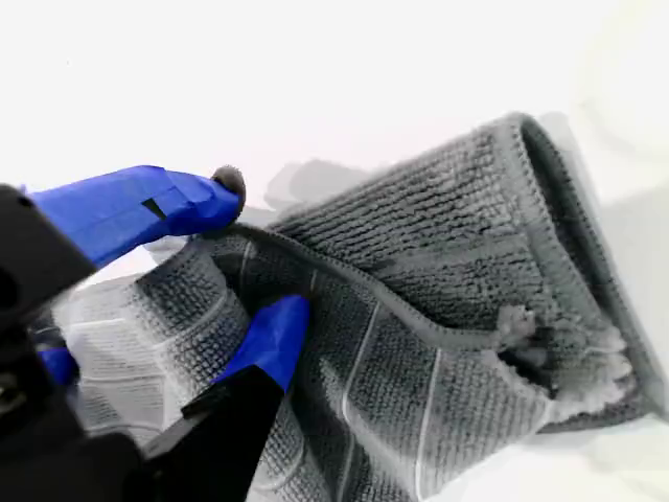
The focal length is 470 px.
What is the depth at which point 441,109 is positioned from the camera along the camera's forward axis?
4.87 inches

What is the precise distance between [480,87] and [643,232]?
0.05 metres

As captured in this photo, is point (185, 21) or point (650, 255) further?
point (185, 21)

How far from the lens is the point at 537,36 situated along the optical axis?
0.356 feet

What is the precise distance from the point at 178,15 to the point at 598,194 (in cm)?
14.2

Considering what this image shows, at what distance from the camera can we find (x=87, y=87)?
7.70 inches

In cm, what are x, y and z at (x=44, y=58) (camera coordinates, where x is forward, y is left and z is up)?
(20.5, 12.8, 8.4)

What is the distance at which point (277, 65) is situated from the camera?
0.15 meters

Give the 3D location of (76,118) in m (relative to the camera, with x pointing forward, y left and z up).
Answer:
(0.204, 0.112, 0.057)

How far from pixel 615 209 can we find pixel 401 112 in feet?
0.19

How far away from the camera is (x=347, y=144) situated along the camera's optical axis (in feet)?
0.46

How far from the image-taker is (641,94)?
3.97 inches

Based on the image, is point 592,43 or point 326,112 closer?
point 592,43

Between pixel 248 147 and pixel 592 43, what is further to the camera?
pixel 248 147

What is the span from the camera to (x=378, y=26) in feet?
0.42

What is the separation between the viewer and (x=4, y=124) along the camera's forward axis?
23.3 centimetres

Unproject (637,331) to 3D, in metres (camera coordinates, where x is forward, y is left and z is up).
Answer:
(0.111, -0.070, -0.019)

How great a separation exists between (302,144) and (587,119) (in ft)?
0.26

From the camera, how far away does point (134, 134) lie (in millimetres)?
188

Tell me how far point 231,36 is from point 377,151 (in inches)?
2.48

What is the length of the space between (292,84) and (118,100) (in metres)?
0.09
